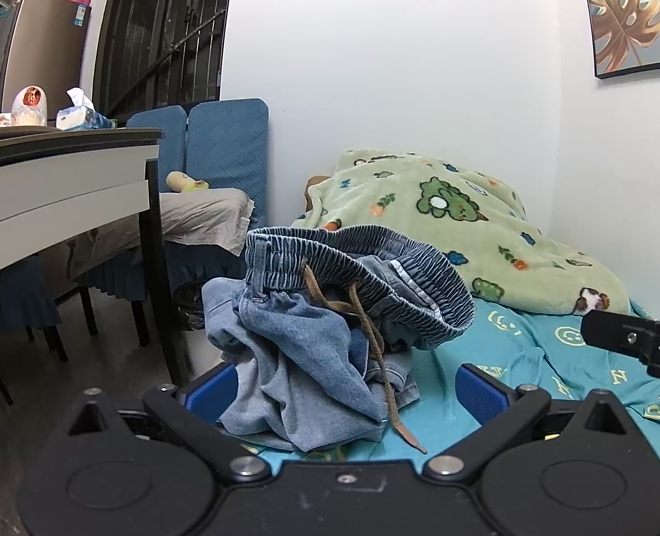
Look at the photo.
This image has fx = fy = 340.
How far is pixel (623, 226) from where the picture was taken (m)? 0.78
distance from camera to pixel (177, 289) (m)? 0.96
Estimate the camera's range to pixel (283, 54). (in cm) 117
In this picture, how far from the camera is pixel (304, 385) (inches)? 11
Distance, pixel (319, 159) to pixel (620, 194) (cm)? 113
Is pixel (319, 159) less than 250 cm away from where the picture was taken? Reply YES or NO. YES
